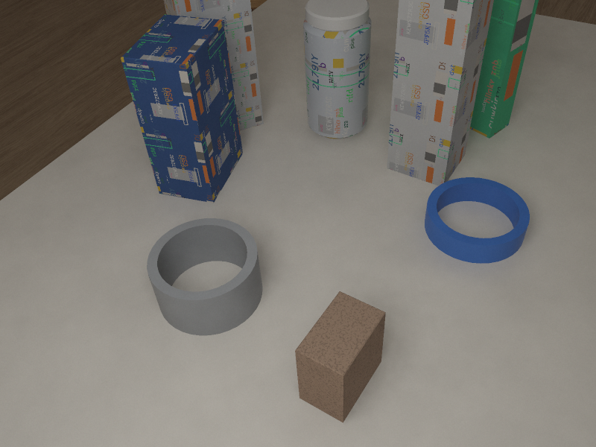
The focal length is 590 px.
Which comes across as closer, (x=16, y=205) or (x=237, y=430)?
(x=237, y=430)

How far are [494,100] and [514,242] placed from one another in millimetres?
187

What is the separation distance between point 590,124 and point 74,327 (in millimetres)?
596

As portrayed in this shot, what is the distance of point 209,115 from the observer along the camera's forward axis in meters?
0.568

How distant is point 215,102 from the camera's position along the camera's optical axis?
576mm

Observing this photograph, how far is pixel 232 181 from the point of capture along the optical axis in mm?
640

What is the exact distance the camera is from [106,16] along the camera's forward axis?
7.968ft

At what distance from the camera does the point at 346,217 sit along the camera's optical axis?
591 millimetres

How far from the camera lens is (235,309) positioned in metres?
0.487

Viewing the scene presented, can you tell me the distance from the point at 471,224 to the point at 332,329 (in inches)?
8.98

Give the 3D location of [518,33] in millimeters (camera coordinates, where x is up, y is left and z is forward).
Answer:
(190, -222, 591)

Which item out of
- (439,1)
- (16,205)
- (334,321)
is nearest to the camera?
(334,321)

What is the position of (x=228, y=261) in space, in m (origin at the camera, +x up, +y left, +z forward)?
(-0.035, 0.066, 0.554)

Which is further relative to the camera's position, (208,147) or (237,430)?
(208,147)

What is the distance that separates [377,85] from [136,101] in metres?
0.339

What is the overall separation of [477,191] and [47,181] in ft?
1.525

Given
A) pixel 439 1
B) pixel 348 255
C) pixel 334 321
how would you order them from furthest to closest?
pixel 348 255
pixel 439 1
pixel 334 321

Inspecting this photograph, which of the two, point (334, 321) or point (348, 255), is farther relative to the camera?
point (348, 255)

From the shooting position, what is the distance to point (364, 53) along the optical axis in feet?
2.024

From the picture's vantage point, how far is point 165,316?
0.505m

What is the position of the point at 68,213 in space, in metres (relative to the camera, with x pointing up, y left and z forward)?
(0.011, 0.241, 0.616)

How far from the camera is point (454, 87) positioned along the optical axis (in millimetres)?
535

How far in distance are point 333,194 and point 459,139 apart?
0.140m
